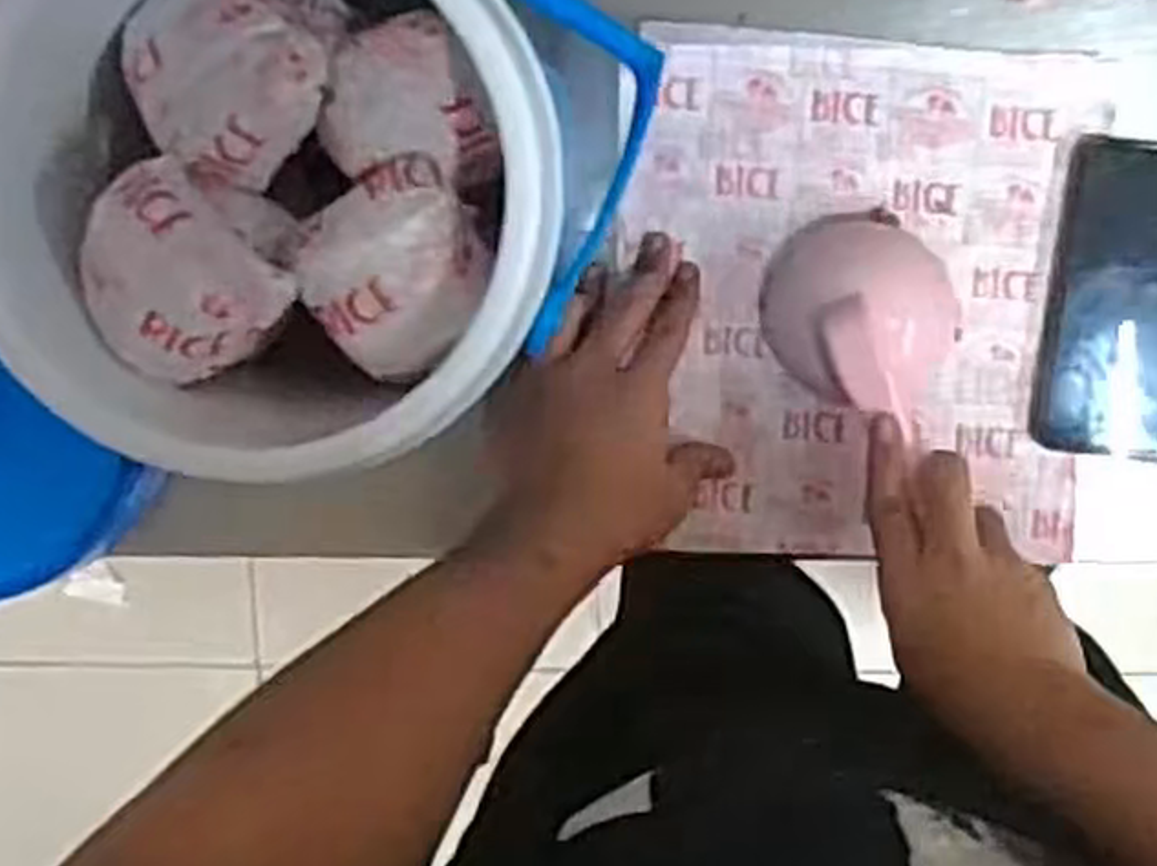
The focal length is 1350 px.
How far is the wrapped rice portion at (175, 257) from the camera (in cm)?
51.4
